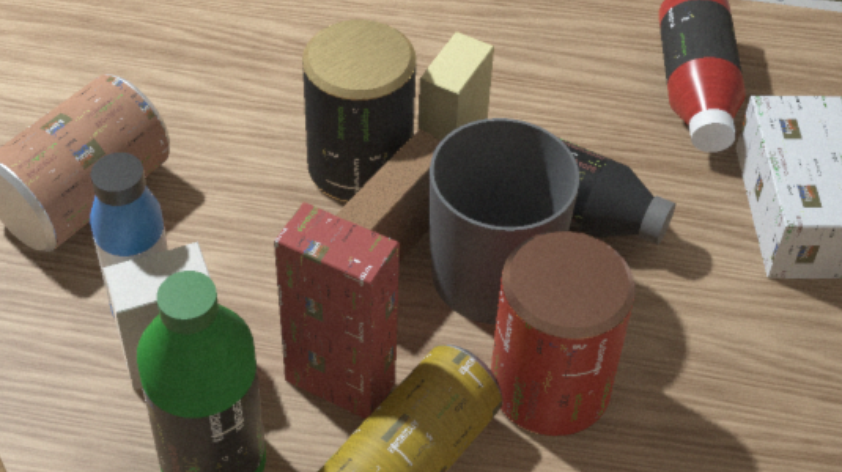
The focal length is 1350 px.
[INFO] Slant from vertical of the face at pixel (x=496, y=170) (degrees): 3
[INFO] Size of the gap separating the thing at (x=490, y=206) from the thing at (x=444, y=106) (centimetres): 4.0
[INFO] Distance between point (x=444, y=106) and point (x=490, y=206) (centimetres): 7.4
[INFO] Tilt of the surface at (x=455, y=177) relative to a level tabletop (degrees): 88
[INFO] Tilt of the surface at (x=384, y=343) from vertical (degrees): 0
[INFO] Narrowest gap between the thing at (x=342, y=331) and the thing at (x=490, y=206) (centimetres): 6.1
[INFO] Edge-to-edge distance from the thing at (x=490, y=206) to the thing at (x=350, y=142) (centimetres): 4.7
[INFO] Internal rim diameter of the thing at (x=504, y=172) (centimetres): 8.6
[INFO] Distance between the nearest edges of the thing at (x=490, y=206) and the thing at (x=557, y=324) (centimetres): 0.9
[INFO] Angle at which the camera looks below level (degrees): 51
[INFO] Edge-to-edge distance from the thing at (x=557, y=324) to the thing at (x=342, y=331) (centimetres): 5.8
